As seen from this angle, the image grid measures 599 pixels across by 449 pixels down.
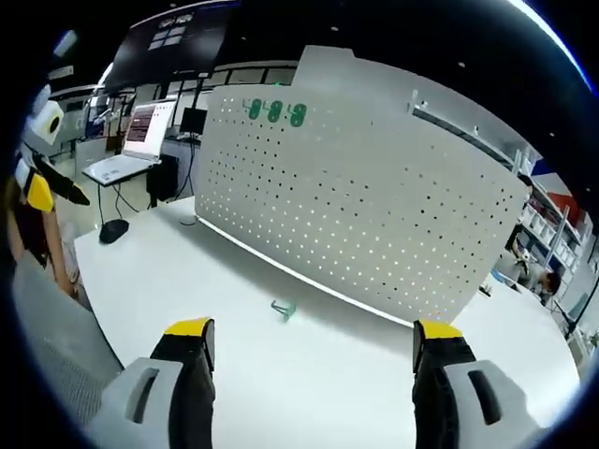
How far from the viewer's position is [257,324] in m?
0.288

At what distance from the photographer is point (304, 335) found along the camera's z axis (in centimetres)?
29.4

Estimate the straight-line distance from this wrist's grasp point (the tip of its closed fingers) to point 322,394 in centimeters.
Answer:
18.8

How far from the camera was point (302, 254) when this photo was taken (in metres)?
0.403

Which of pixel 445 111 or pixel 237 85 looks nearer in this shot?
pixel 237 85

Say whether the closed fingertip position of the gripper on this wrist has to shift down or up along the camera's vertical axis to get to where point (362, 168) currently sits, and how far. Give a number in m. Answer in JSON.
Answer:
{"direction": "up", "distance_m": 0.155}

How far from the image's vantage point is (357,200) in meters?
0.326

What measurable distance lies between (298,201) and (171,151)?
2.731 metres

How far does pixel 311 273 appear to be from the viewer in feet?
1.345

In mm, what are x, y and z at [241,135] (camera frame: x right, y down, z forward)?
(-151, -203, 372)

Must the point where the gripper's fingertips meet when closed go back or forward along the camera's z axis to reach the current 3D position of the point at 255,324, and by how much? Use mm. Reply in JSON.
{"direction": "forward", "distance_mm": 160}

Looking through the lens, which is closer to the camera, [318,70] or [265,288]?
[265,288]

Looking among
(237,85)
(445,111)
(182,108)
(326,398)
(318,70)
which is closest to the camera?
(326,398)

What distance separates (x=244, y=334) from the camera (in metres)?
0.263

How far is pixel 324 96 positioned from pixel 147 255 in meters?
0.475

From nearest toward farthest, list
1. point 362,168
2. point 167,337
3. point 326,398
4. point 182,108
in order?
point 167,337, point 326,398, point 362,168, point 182,108

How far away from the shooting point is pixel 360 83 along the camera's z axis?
221.6 centimetres

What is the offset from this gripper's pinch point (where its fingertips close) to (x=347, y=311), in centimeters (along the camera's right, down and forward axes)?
(6.2, 11.0, 24.0)

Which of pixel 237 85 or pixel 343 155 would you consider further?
pixel 237 85

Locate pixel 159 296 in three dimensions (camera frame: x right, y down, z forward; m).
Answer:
(-0.264, 0.116, 0.255)

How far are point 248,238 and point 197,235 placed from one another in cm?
14.5

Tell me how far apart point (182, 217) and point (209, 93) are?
4.994 metres

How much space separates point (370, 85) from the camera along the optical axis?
2187 millimetres

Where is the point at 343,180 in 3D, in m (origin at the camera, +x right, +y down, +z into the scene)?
(0.054, -0.084, 0.324)

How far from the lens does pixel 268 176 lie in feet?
1.238

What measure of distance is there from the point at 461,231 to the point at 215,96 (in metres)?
0.602

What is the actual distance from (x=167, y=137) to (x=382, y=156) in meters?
3.134
